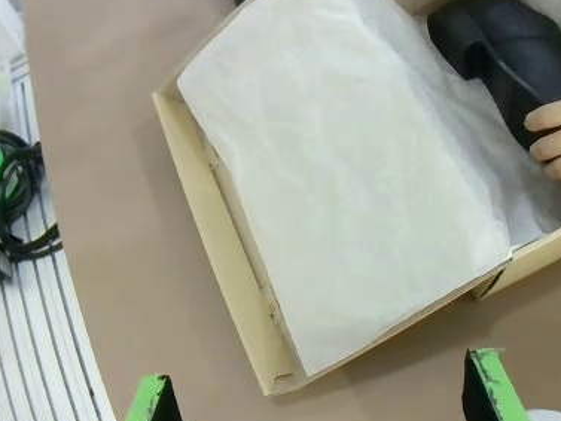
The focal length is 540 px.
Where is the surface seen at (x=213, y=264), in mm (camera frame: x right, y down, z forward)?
(-58, 46, 465)

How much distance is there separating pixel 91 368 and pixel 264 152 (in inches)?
13.87

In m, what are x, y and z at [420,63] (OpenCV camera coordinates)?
(0.128, -0.137, 0.475)

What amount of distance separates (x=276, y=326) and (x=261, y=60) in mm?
249

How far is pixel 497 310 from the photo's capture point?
45.4 centimetres

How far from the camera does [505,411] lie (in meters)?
0.104

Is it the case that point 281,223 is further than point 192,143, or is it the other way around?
point 192,143

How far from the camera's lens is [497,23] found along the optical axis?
1.571ft

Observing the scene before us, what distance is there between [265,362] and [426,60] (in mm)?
315

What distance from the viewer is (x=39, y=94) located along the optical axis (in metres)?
0.639

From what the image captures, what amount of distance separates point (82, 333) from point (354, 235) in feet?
1.316

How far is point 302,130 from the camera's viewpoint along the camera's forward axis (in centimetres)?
47.7

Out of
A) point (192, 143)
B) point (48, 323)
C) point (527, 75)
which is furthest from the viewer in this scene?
point (48, 323)

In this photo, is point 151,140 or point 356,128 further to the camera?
point 151,140

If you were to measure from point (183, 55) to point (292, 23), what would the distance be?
189mm

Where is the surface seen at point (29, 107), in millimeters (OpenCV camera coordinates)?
(-415, -169, 814)

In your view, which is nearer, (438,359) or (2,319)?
(438,359)

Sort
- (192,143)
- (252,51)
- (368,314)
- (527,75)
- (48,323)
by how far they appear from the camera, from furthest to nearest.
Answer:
(48,323), (192,143), (252,51), (527,75), (368,314)

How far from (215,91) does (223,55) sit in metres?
0.037

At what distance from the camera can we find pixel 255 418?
0.445 m

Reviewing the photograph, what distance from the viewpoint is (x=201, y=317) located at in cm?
49.0

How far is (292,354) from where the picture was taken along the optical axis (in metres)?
0.466

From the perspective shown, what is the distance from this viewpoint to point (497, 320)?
450 mm
